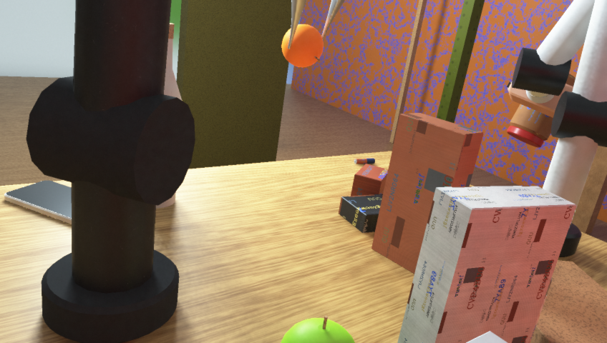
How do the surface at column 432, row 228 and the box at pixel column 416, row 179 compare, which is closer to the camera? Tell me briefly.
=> The closer one is the surface at column 432, row 228.
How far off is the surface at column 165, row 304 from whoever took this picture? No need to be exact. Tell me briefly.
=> Roughly 414 mm from the viewpoint.
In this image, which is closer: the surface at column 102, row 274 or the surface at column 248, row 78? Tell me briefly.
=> The surface at column 102, row 274 is the nearer one.
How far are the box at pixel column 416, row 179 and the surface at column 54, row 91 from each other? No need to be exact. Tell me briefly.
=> Best guess: 372 mm.
